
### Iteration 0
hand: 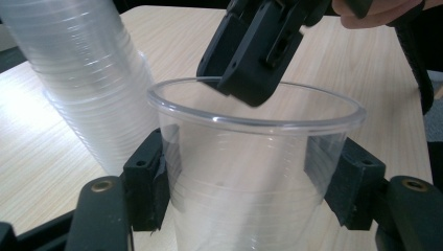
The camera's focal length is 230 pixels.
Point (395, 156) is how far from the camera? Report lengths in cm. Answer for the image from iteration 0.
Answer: 19.7 cm

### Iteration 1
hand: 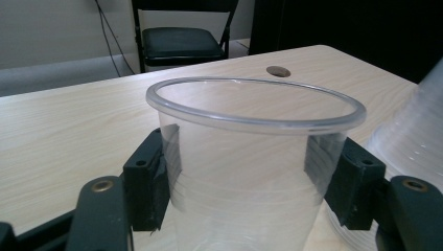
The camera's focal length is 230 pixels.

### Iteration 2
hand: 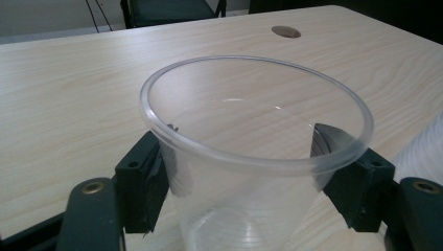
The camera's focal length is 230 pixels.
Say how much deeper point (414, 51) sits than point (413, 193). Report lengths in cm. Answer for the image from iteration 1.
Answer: 77.3 cm
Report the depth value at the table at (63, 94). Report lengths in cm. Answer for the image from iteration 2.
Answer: 20.6 cm
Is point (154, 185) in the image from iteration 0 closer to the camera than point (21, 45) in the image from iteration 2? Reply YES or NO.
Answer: YES
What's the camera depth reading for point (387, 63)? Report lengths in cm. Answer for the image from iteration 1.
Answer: 92.0 cm
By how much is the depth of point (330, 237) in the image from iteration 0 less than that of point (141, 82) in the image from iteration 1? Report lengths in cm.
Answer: 21.7 cm
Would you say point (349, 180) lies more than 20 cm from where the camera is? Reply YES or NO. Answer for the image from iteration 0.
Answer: NO
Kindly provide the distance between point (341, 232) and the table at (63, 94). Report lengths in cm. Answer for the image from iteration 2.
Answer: 24.9 cm
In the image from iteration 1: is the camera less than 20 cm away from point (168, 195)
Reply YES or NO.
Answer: YES
